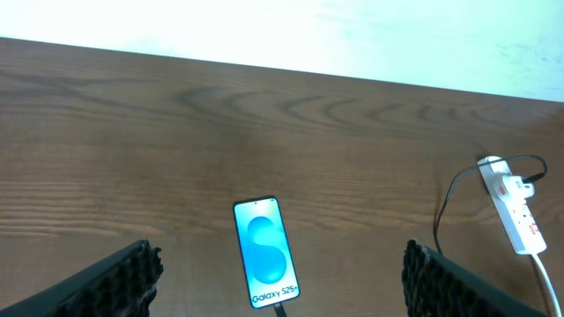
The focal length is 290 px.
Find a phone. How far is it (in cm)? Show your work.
Pixel: (273, 286)
Opposite edges: (242, 256), (288, 246)
Span in the image = √((288 - 242)² + (256 - 246)²) = 47 px
Actual span ≈ 7.3 cm
Distance from the camera = focal length × actual span / span in the image = 290 × 7.3 / 47 = 45.0 cm
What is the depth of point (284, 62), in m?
0.613
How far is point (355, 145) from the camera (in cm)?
58.3
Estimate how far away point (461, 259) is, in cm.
52.4
